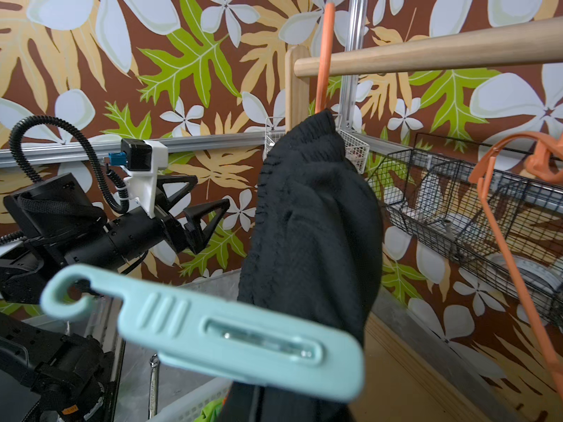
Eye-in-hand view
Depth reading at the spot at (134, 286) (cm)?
6.4 cm

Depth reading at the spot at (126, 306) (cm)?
6.0 cm

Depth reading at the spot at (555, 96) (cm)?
36.5 cm

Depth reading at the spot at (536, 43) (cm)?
18.5 cm

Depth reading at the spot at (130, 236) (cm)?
30.2 cm

